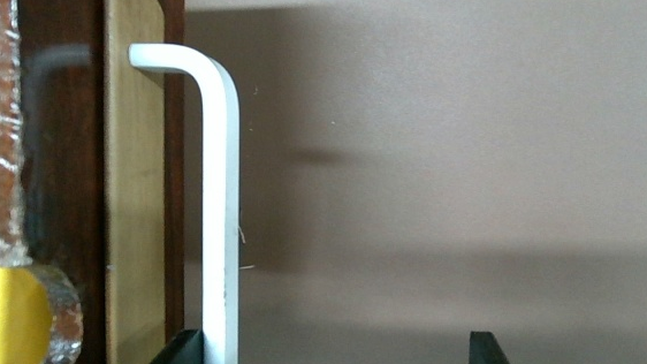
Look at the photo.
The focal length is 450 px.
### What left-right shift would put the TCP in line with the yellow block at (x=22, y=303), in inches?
left by 3.4in

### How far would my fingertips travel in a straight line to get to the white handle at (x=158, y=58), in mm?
116mm

